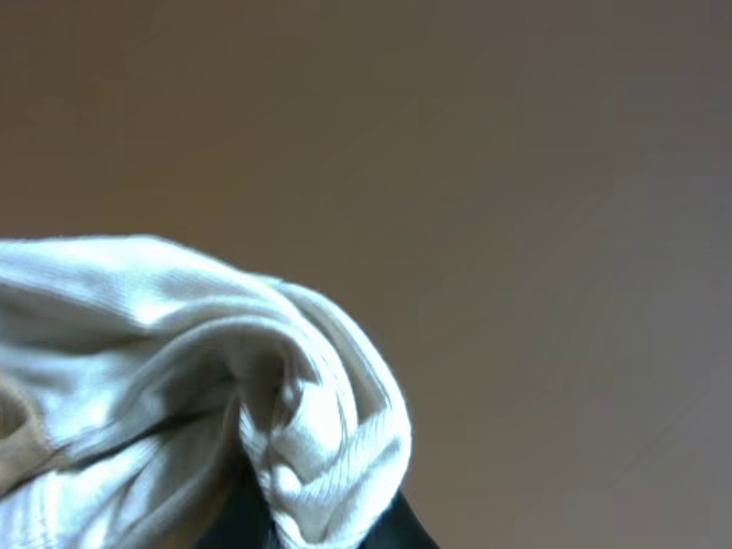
Query: Which would the camera see as farther away: point (572, 432) or point (5, 49)?
Result: point (572, 432)
Query: Is distance camera to point (542, 124) smaller than 33 inches?
Result: yes
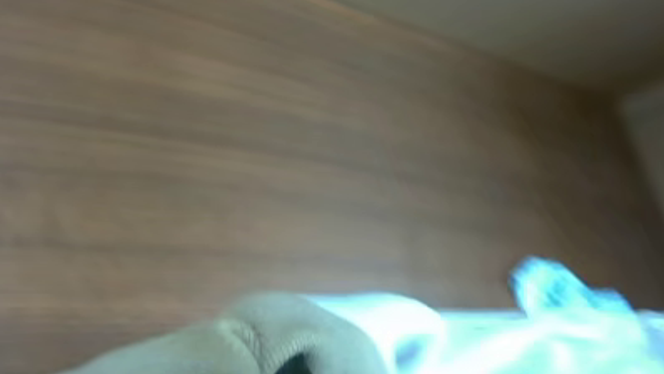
Query: Which would the camera see as farther away: point (461, 257) or point (192, 224)?
Result: point (461, 257)
Query: Is distance camera to point (224, 17) smaller than 40 inches?
Result: yes
